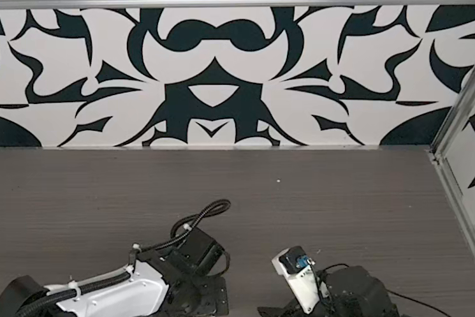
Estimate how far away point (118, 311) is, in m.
0.571
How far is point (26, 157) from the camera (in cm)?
123.6
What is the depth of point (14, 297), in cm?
49.6
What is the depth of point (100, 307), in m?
0.542
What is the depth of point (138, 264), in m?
0.642
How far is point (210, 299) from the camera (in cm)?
82.6
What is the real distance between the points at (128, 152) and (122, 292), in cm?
70.4
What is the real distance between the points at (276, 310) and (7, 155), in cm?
85.0
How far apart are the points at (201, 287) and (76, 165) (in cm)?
56.0
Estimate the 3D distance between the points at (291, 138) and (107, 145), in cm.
48.0
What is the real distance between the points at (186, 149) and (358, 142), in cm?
45.2
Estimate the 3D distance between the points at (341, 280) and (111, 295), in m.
0.288
